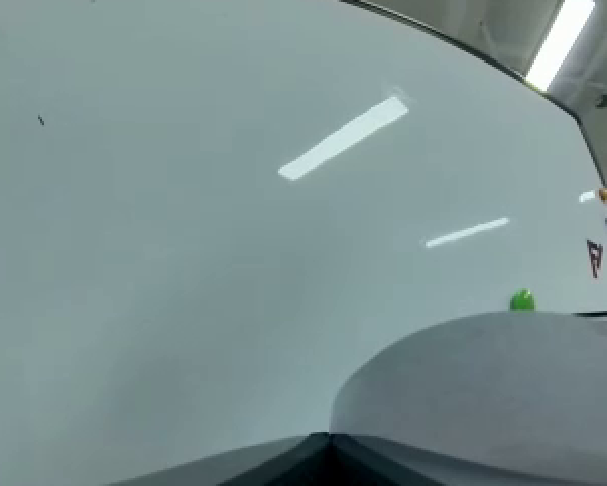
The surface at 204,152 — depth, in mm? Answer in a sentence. The z-distance from the camera to the surface at 204,152 is 218 mm.
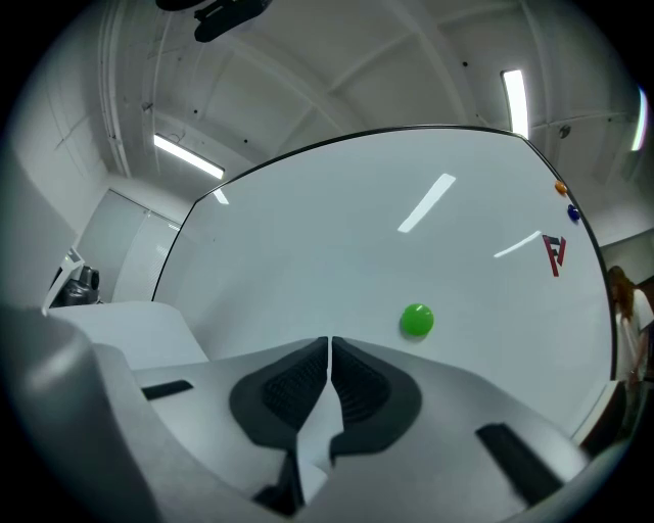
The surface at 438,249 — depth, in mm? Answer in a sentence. The z-distance from the camera to the surface at 438,249 is 150 mm.
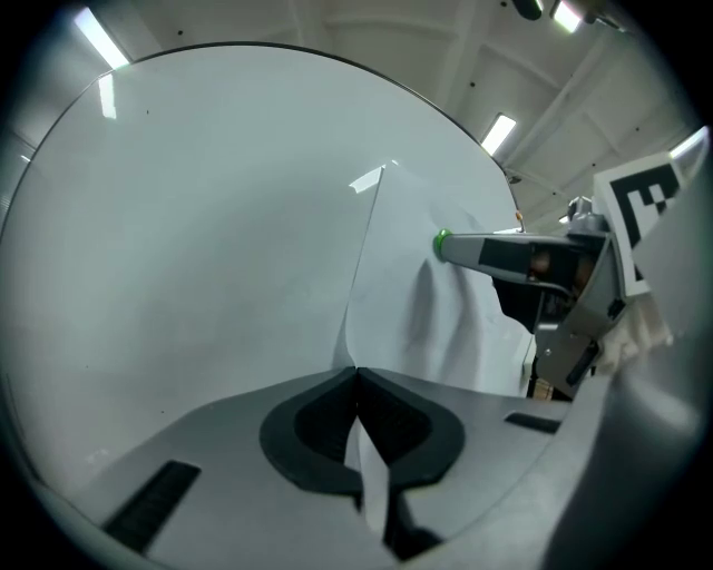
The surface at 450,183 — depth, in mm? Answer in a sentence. The z-distance from the camera to the surface at 450,183 is 201 mm.
